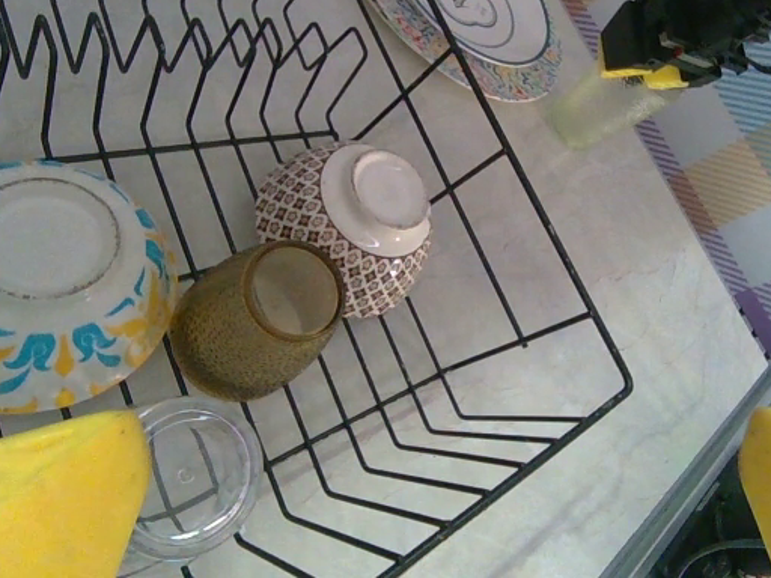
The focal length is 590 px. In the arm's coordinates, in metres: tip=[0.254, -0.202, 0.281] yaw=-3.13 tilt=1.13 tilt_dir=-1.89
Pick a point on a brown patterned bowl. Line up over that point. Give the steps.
Brown patterned bowl: pixel (348, 225)
Where the gripper would land: (181, 530)
Offset right in the picture ≈ 0.060 m
Offset up in the picture ≈ 0.156 m
Picture right, in the arm's axes = (cos(yaw), sin(yaw)) = (cos(-3.13), sin(-3.13)) = (-1.000, -0.012)
Picture up, in the arm's axes = (-sin(yaw), cos(yaw)) = (0.012, -1.000)
Move = offset right * picture right + offset up * picture up = 0.060 * (-1.000, -0.012) + 0.156 * (0.012, -1.000) = (-0.058, -0.157) m
Target = tip + move = (0.254, -0.202) + (-0.058, -0.157) = (0.196, -0.359) m
Length of the move = sqrt((-0.058)^2 + (-0.157)^2) = 0.167 m
Lined up to begin with (within 0.02 m)? 0.167 >= 0.02, so no
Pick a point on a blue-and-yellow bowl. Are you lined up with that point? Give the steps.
Blue-and-yellow bowl: pixel (56, 270)
Where the gripper would land: (181, 530)
Offset right in the picture ≈ -0.065 m
Offset up in the picture ≈ 0.091 m
Picture right, in the arm's axes = (cos(yaw), sin(yaw)) = (cos(-3.13), sin(-3.13)) = (-1.000, -0.012)
Picture up, in the arm's axes = (-sin(yaw), cos(yaw)) = (0.012, -1.000)
Move = offset right * picture right + offset up * picture up = -0.065 * (-1.000, -0.012) + 0.091 * (0.012, -1.000) = (0.066, -0.090) m
Target = tip + move = (0.254, -0.202) + (0.066, -0.090) = (0.320, -0.292) m
Length of the move = sqrt(0.066^2 + (-0.090)^2) = 0.112 m
Lined up (within 0.02 m)? 0.112 >= 0.02, so no
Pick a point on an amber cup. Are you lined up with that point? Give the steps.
Amber cup: pixel (255, 322)
Where the gripper would land: (181, 530)
Offset right in the picture ≈ 0.012 m
Offset up in the picture ≈ 0.079 m
Picture right, in the arm's axes = (cos(yaw), sin(yaw)) = (cos(-3.13), sin(-3.13)) = (-1.000, -0.012)
Picture up, in the arm's axes = (-sin(yaw), cos(yaw)) = (0.012, -1.000)
Move = offset right * picture right + offset up * picture up = 0.012 * (-1.000, -0.012) + 0.079 * (0.012, -1.000) = (-0.011, -0.079) m
Target = tip + move = (0.254, -0.202) + (-0.011, -0.079) = (0.243, -0.281) m
Length of the move = sqrt((-0.011)^2 + (-0.079)^2) = 0.080 m
Lined up (within 0.02 m)? 0.080 >= 0.02, so no
